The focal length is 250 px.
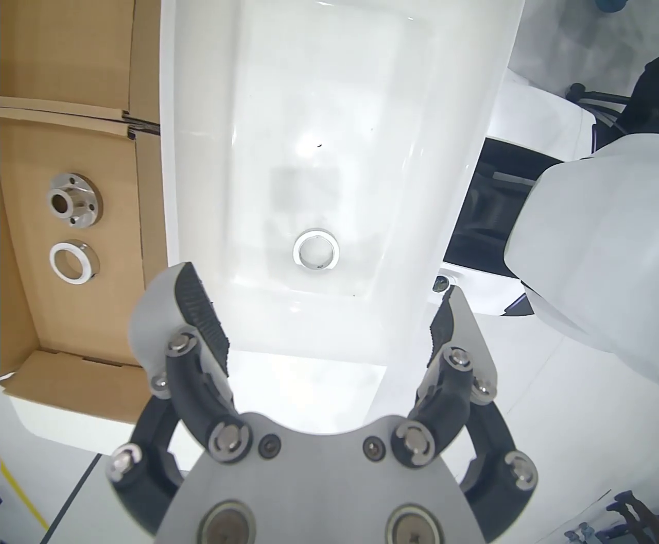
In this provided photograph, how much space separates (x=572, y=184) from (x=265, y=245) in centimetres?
33.8

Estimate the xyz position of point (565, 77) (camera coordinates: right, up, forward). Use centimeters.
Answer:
(87.3, 70.9, 77.0)

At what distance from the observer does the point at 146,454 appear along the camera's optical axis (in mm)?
64

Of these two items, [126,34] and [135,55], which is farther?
[126,34]

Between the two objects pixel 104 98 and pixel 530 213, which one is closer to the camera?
pixel 104 98

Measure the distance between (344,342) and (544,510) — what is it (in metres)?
3.386

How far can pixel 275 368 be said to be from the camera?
13.09 inches

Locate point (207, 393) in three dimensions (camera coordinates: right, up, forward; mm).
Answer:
(-33, -34, 70)

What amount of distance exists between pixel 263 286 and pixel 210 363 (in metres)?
0.208

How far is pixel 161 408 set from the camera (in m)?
0.075

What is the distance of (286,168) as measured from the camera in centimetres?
23.8

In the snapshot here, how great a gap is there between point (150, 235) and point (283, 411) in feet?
0.986

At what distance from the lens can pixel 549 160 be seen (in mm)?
565

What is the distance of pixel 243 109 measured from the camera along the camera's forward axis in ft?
0.717

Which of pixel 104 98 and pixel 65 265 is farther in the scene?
pixel 65 265

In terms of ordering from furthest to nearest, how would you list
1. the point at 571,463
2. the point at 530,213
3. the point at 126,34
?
1. the point at 571,463
2. the point at 530,213
3. the point at 126,34

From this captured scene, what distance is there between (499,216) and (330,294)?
59.6 cm

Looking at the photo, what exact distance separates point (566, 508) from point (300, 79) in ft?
12.442

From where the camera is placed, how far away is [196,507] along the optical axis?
48 mm

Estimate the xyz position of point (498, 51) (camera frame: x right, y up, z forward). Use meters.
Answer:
(0.110, 0.139, 0.139)

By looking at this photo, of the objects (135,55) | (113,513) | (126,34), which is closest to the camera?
(135,55)

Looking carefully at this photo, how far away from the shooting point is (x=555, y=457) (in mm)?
1633

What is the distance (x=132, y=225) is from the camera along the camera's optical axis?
0.255 meters
